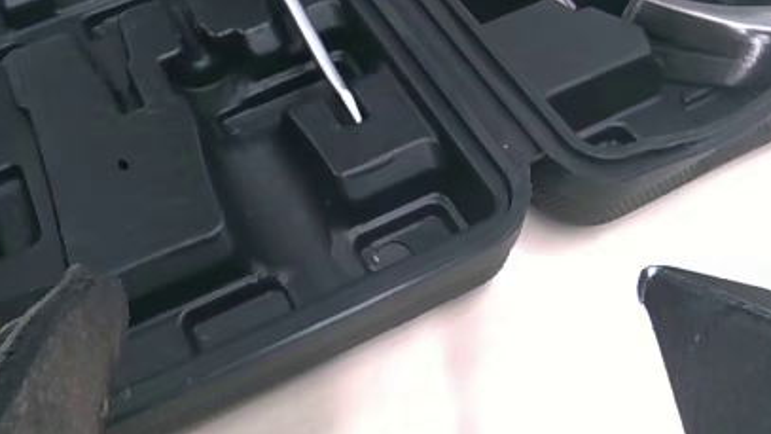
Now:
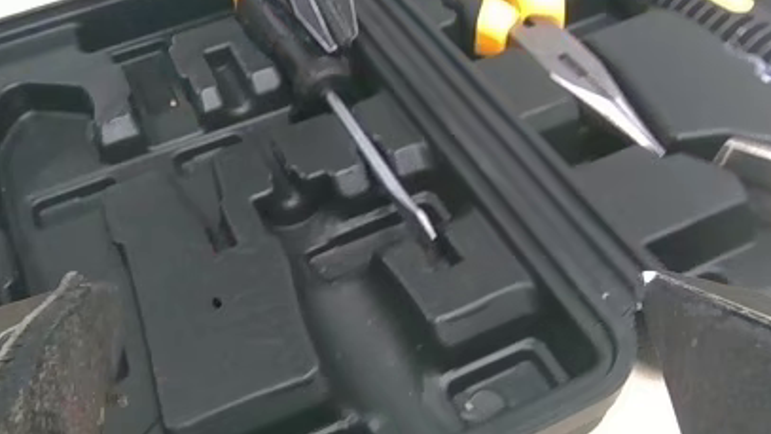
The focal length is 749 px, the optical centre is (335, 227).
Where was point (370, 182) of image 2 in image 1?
[282, 41]
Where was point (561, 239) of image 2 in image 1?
[467, 94]
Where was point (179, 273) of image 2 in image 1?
[86, 136]
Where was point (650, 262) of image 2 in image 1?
[551, 116]
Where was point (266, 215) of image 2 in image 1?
[174, 76]
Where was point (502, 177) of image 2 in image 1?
[412, 32]
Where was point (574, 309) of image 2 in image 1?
[476, 161]
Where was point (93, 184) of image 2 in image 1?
out of view
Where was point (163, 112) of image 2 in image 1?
out of view
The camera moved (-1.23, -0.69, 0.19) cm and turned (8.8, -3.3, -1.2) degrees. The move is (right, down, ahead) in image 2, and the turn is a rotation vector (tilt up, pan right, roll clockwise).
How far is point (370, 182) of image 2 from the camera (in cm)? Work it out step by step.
Match in image 1: (282, 41)
Lens distortion: small
With the camera's turn undone = (282, 41) rotated by (-8.8, 3.3, 1.2) degrees = (329, 159)
Disparity in x = 329 - 370 = -41 px
Pixels from centre = 329 - 335 = -6 px
Depth = (focal length × move right - pixels from centre × move ahead) / disparity = (749 × (-1.23) - (-6) × 0.19) / (-41) = (-921.27 - (-1.14)) / (-41) = -920.13 / (-41) = 22.4 cm
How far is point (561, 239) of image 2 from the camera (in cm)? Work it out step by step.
Match in image 1: (467, 94)
Lens distortion: small
With the camera's turn undone = (467, 94) rotated by (-8.8, 3.3, 1.2) degrees = (511, 213)
Disparity in x = 511 - 561 = -50 px
Pixels from centre = 511 - 335 = 176 px
Depth = (focal length × move right - pixels from centre × move ahead) / disparity = (749 × (-1.23) - 176 × 0.19) / (-50) = (-921.27 - 33.44) / (-50) = -954.71 / (-50) = 19.1 cm
